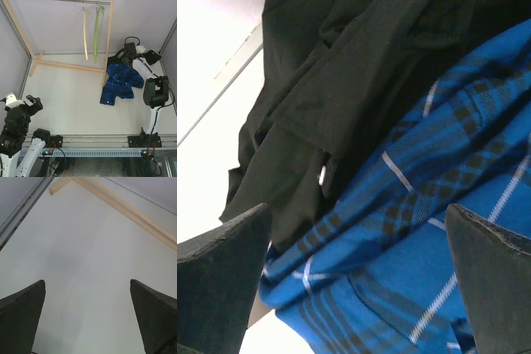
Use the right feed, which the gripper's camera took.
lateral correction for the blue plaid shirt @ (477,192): right
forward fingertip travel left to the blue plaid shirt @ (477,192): 0.8 inches
